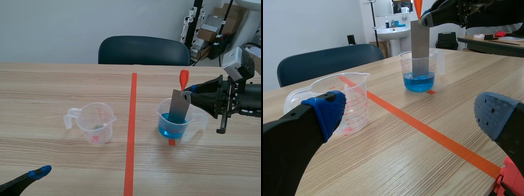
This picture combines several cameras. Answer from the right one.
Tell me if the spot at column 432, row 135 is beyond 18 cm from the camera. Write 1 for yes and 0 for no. 1
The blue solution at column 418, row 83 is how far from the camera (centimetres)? approximately 38 cm
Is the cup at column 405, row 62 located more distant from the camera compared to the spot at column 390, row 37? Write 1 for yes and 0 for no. 0
